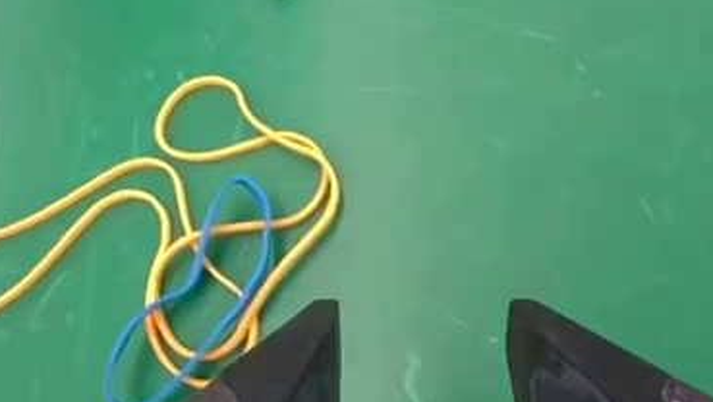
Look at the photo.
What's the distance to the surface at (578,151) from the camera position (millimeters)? Around 189 mm.
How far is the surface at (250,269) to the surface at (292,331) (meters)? Estimated: 0.10 m.
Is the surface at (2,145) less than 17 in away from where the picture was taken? Yes
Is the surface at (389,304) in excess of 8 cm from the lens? Yes
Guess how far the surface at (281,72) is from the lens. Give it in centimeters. Close to 23 cm.
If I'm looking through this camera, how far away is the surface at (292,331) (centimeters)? Roughly 9 cm from the viewpoint.
